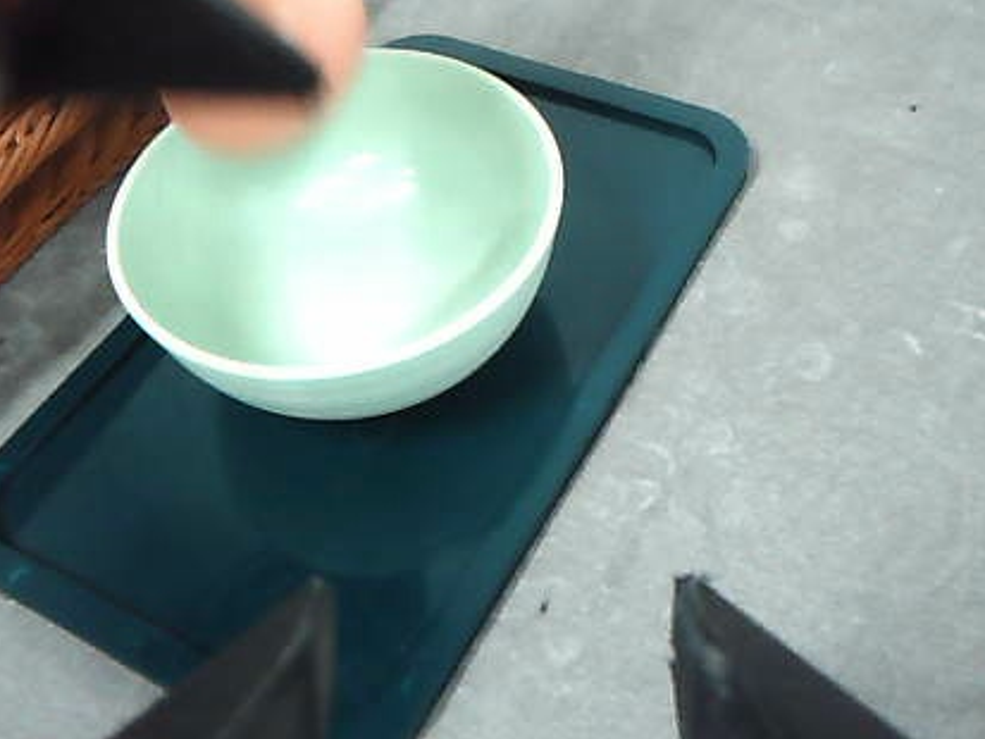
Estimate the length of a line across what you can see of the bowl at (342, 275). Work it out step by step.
True size: about 12.8 cm
Edge pixels: (139, 324), (560, 162)
Size in the image = sqrt((560 - 139)^2 + (324 - 162)^2) = 451 px
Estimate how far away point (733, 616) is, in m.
0.114
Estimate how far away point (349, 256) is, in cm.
36.5
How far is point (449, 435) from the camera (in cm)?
33.5
